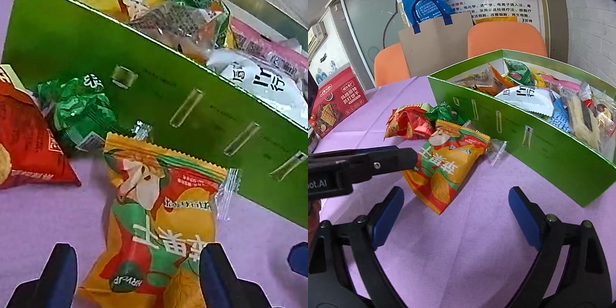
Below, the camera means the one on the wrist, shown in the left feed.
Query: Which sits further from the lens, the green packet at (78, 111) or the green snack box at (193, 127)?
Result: The green snack box.
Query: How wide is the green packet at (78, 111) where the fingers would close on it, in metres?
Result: Approximately 0.031 metres.
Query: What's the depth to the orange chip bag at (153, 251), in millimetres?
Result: Approximately 149 millimetres.
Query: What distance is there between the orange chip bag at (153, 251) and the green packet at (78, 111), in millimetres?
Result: Approximately 72 millimetres.
